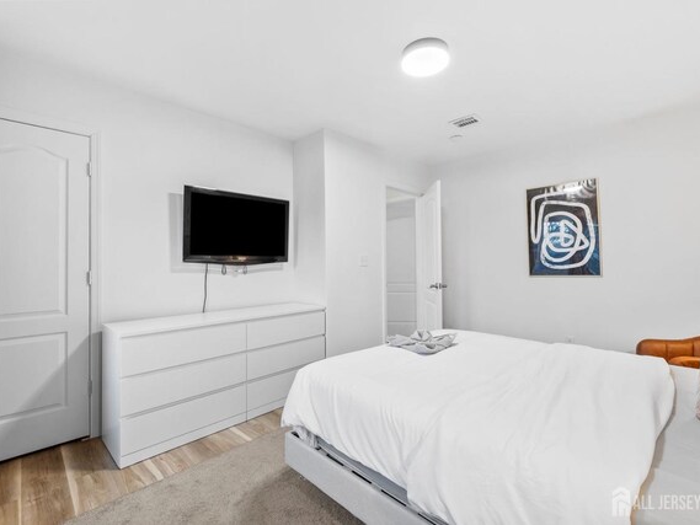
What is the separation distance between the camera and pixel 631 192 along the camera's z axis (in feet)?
10.7

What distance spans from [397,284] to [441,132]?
7.22 ft

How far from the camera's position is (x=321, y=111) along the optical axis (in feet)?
10.1

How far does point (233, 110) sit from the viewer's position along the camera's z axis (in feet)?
9.95

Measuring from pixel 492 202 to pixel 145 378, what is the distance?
3770mm

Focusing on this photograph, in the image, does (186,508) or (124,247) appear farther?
(124,247)

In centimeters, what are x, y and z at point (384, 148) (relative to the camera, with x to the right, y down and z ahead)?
(38, -128, 401)

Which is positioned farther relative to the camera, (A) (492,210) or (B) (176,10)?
(A) (492,210)

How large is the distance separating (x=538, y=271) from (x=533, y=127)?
1.45 metres

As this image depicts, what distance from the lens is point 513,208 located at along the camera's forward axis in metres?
3.98

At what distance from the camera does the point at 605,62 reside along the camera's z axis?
2.34 m

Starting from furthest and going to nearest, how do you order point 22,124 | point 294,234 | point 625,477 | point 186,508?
point 294,234, point 22,124, point 186,508, point 625,477

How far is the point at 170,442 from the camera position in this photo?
2.36 m

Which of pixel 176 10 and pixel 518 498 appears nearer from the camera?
pixel 518 498

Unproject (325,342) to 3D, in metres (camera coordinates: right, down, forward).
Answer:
(-0.23, 0.75, 3.36)

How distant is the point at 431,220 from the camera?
415cm

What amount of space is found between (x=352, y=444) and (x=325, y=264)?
80.7 inches

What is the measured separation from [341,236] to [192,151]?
4.96 feet

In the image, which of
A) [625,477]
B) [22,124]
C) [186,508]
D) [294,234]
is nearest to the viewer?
[625,477]

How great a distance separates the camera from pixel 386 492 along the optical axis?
4.70 feet

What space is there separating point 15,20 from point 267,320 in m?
2.32

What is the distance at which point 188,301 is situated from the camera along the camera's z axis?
2969mm

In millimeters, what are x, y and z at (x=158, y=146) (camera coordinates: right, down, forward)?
(-1509, -908, 2811)
